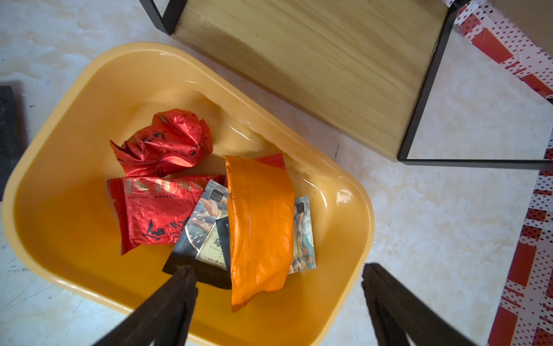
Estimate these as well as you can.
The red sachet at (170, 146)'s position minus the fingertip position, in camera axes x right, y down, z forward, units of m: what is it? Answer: (-0.085, -0.069, 0.057)
